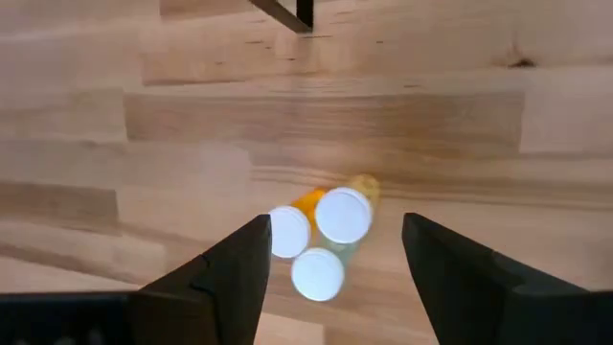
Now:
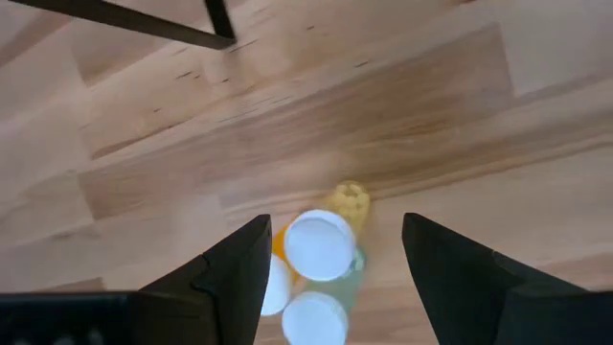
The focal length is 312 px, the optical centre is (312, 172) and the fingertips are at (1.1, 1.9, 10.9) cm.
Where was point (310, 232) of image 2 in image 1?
[341, 203]
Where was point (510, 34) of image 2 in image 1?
[532, 104]
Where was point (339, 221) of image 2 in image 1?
[364, 201]
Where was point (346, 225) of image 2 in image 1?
[368, 206]
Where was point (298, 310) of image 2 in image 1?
[308, 261]
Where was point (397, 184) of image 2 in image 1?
[406, 189]
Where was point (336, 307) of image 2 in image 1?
[338, 266]
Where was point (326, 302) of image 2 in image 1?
[332, 260]
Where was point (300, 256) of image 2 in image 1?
[325, 218]
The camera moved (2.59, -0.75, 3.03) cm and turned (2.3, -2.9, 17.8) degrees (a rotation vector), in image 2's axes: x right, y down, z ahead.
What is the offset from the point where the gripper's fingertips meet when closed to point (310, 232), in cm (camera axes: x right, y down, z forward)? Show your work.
Same point in image 1: (341, 203)
Lens distortion: small
With the camera's turn undone = (341, 203) rotated by (-2.3, 2.9, -17.8) degrees = (367, 203)
Disparity in x = 367 - 310 = 57 px
Pixels from centre = 367 - 312 = 55 px
Depth = (focal length · move right - pixels from centre · move ahead) / disparity = (312 · 2.59 - 55 · 3.03) / 57 = (808.08 - 166.65) / 57 = 641.43 / 57 = 11.3 cm
Right of the camera = (x - centre x) · depth / focal length = (310 - 312) · 11.3 / 312 = -0.1 cm
Down from the camera = (y - centre y) · depth / focal length = (232 - 172) · 11.3 / 312 = 2.2 cm
From the fingertips = (right, down, depth) - fingertips = (-0.1, 2.2, 11.3) - (1.1, 1.9, 10.9) = (-1.2, 0.3, 0.4) cm
Is that point where the fingertips would close? yes
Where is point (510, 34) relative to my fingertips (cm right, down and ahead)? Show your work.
Same point in image 1: (532, 104)
Lens distortion: small
With the camera's turn undone = (532, 104) rotated by (-2.3, 2.9, -17.8) degrees = (523, 47)
Disparity in x = 523 - 510 = 13 px
Pixels from centre = 523 - 312 = 211 px
Depth = (focal length · move right - pixels from centre · move ahead) / disparity = (312 · 2.59 - 211 · 3.03) / 13 = (808.08 - 639.33) / 13 = 168.75 / 13 = 13.0 cm
Right of the camera ≈ 8.4 cm
Down from the camera ≈ -5.8 cm
From the fingertips = (right, down, depth) - fingertips = (8.4, -5.8, 13.0) - (1.1, 1.9, 10.9) = (7.3, -7.7, 2.1) cm
Is that point where the fingertips would close? no
